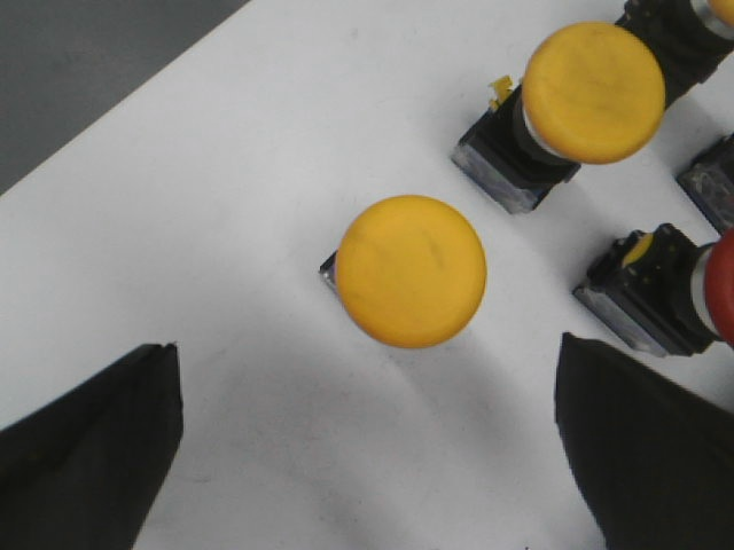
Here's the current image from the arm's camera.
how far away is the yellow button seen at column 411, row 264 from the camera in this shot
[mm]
138 mm
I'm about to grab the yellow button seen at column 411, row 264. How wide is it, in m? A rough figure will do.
0.04 m
